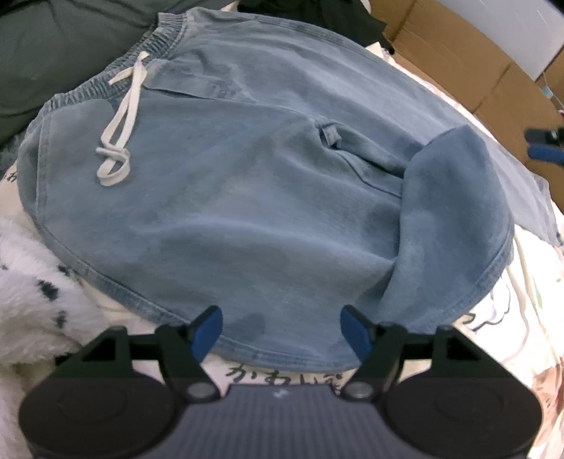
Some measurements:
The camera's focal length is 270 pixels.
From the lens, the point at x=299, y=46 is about 356 millimeters away.
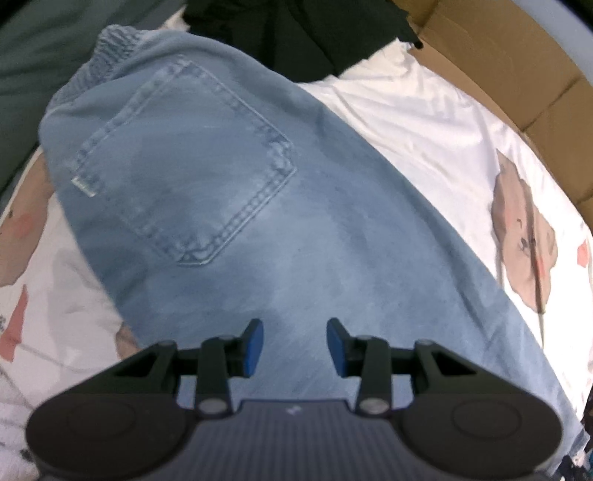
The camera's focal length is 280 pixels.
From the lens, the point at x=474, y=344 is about 209 millimeters away.
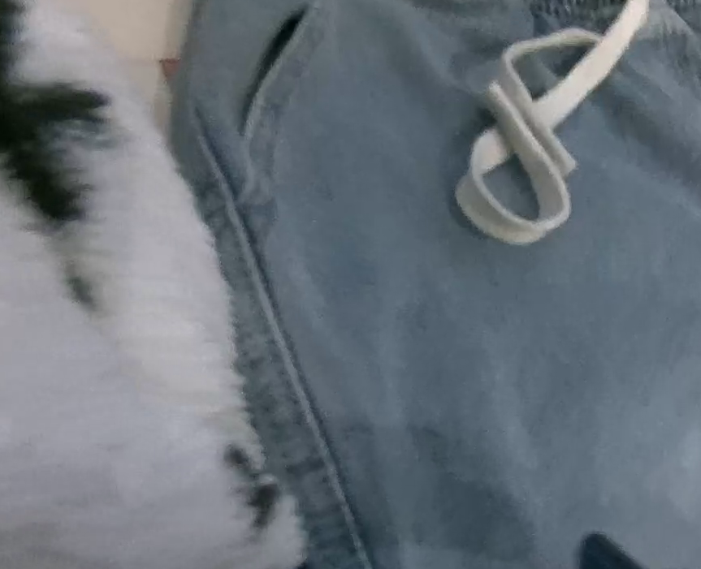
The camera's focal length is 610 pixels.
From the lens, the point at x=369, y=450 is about 142 millimeters away.
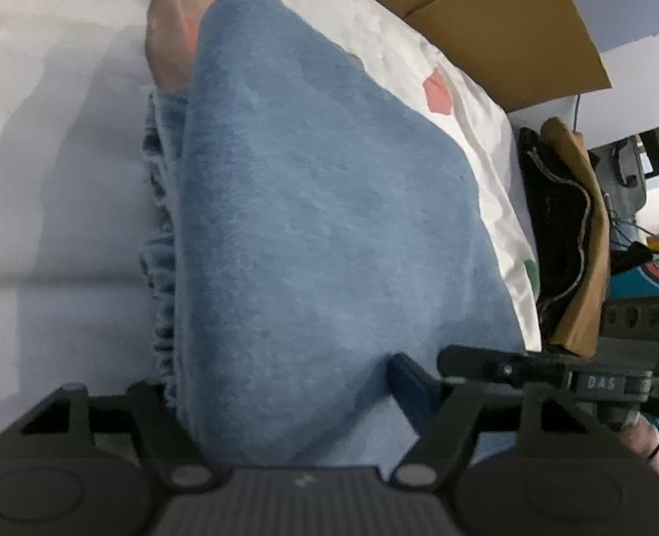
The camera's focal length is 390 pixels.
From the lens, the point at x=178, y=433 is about 71 millimeters away.
